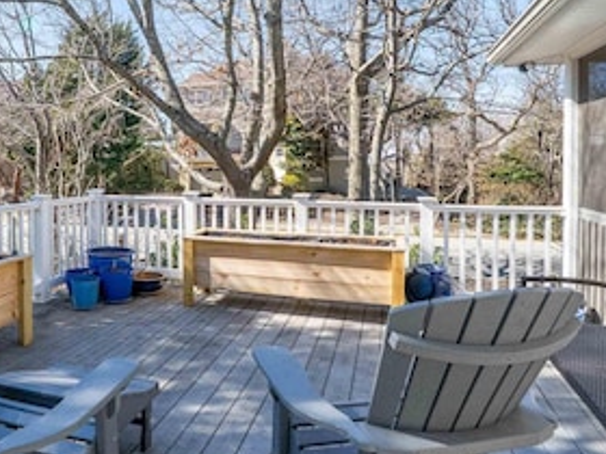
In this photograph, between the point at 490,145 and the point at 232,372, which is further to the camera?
the point at 490,145

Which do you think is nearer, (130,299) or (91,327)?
(91,327)

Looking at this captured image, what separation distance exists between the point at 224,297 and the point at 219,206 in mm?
1002

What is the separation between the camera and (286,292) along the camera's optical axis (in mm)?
5070

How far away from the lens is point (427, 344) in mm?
1517

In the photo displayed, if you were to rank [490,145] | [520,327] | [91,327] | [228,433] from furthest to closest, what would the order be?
[490,145]
[91,327]
[228,433]
[520,327]

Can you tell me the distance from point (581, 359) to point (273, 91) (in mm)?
4641

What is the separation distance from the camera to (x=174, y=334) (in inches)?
177

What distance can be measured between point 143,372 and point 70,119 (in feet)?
24.6

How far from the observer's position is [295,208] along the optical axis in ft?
19.4

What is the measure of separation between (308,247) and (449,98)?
316 inches

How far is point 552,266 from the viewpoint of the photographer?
21.3 ft

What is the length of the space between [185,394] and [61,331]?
5.25ft

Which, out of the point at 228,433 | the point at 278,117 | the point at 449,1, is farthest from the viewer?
the point at 449,1

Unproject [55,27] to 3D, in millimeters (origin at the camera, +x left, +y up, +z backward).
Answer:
(3607, 2911, -8461)

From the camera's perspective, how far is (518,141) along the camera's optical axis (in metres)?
15.7

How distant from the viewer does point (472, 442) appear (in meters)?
1.65

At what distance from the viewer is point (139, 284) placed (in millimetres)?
5652

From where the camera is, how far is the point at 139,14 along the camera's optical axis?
20.2ft

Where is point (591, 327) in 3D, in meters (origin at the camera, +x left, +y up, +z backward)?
(-1.41, -0.49, -3.28)

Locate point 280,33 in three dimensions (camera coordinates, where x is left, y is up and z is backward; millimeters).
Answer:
(253, 1966, -6160)

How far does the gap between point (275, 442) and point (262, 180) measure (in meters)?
6.70

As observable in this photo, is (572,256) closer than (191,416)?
No
